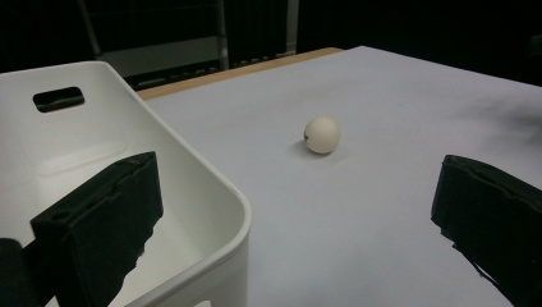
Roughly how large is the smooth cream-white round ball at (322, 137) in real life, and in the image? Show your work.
Physical size ≈ 4.0 cm
Opposite edges: (322, 117), (322, 154)
Size in pixels = 154 − 117 = 37 px
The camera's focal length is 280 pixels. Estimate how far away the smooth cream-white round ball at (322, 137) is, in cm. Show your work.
Distance = focal length × physical size ÷ size in pixels = 280 × 4.0 ÷ 37 = 30.3 cm
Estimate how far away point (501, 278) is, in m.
0.06
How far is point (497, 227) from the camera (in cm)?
6.2
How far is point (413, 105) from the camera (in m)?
0.43
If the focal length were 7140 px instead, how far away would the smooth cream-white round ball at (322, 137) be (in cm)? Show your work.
Distance = focal length × physical size ÷ size in pixels = 7140 × 4.0 ÷ 37 = 771.9 cm
